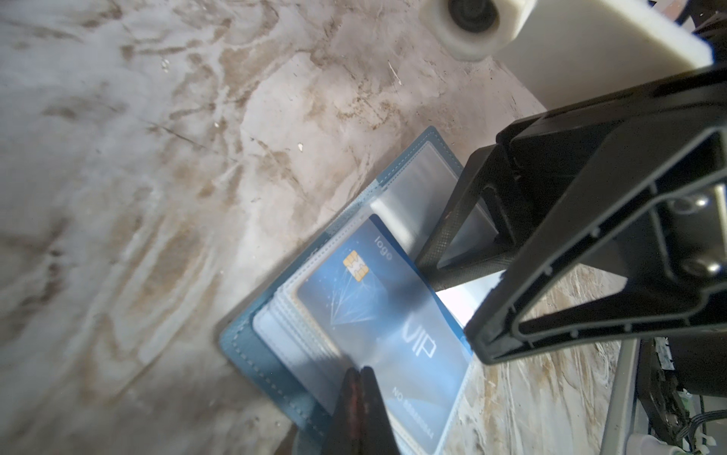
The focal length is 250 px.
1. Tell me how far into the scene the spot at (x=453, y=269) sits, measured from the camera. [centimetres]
13.0 cm.
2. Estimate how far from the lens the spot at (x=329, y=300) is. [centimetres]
9.8 cm.
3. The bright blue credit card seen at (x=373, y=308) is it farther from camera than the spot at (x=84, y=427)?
Yes.
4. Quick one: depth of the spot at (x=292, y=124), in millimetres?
123 mm.
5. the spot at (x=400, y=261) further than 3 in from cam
Yes.
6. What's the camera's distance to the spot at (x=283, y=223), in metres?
0.107 m.
